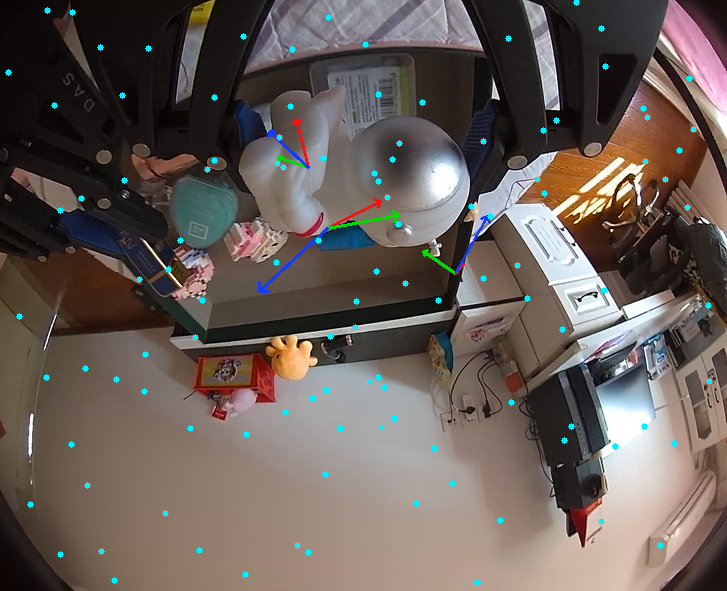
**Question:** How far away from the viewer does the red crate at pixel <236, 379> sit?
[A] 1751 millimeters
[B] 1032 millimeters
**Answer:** B

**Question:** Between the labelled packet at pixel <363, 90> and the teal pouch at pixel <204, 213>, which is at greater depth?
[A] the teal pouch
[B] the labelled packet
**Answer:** A

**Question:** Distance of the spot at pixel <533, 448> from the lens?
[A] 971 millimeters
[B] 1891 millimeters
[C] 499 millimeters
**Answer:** A

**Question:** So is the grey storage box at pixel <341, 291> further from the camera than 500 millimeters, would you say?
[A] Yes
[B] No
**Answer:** B

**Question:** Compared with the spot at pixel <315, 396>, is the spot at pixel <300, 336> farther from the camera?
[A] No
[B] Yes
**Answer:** A

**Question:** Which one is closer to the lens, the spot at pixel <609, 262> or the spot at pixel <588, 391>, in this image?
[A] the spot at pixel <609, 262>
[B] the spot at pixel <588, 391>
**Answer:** B

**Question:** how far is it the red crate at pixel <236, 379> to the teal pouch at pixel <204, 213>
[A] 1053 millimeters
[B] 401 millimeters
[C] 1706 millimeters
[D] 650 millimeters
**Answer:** A

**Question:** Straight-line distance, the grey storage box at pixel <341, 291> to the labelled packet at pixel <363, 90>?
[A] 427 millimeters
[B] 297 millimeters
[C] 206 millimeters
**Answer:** C

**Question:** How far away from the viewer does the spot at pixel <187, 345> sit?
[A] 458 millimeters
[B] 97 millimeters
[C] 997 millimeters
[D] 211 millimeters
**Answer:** C

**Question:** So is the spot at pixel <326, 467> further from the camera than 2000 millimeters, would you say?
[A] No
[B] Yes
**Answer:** A

